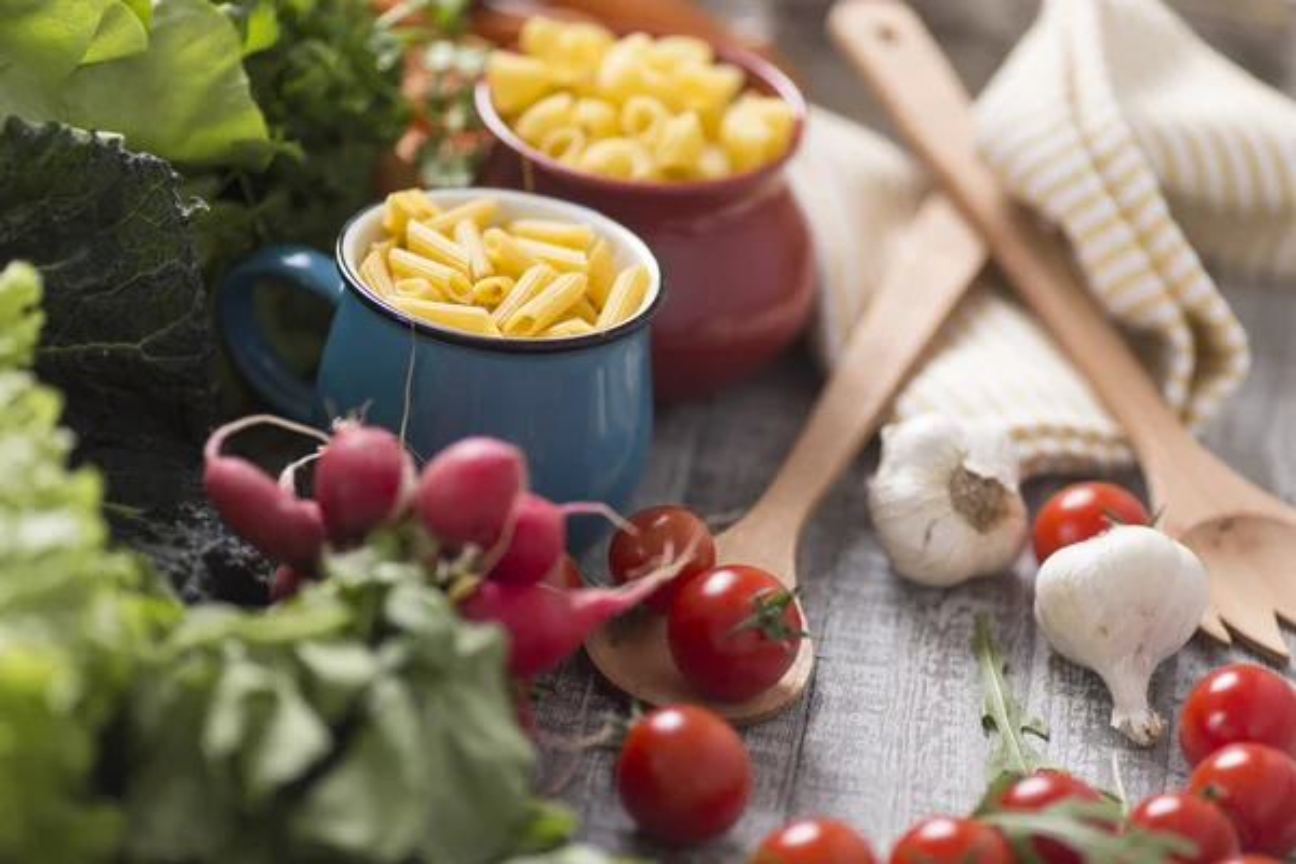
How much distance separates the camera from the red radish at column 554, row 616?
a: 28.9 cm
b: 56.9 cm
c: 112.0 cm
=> b
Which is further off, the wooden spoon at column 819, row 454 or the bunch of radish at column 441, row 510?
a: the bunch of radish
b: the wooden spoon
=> b
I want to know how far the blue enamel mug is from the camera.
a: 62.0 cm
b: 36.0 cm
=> a
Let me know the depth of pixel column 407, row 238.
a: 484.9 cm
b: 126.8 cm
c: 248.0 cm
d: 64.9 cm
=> d
